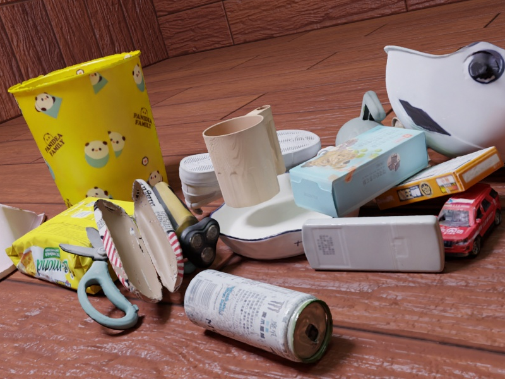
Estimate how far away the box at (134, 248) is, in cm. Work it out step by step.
Edge pixels: (106, 199), (157, 302)
True size ≈ 13.4 cm
Size in the image = √((157 - 106)² + (302 - 199)²) = 115 px
Focal length ≈ 580 px
Depth = focal length × true size / size in the image = 580 × 13.4 / 115 = 67.6 cm
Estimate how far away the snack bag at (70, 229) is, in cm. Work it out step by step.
Edge pixels: (6, 252), (133, 202)
True size ≈ 19.7 cm
Size in the image = √((133 - 6)² + (252 - 202)²) = 136 px
Depth = focal length × true size / size in the image = 580 × 19.7 / 136 = 84.0 cm
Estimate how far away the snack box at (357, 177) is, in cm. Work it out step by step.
Edge pixels: (295, 202), (425, 138)
True size ≈ 17.9 cm
Size in the image = √((425 - 295)² + (202 - 138)²) = 145 px
Depth = focal length × true size / size in the image = 580 × 17.9 / 145 = 71.6 cm
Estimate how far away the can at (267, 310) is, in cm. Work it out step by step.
Edge pixels: (187, 287), (329, 339)
True size ≈ 14.2 cm
Size in the image = √((329 - 187)² + (339 - 287)²) = 151 px
Depth = focal length × true size / size in the image = 580 × 14.2 / 151 = 54.5 cm
